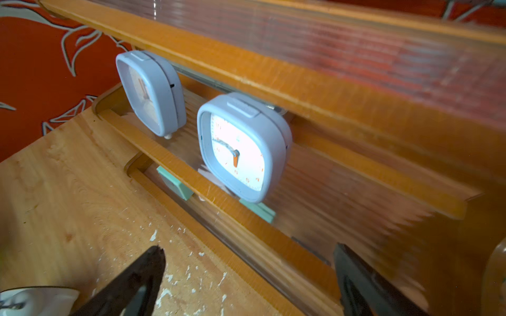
How far away is the clock seen at [253, 167] from the hand's fingertips (centimeters)?
=> Approximately 8.6 centimeters.
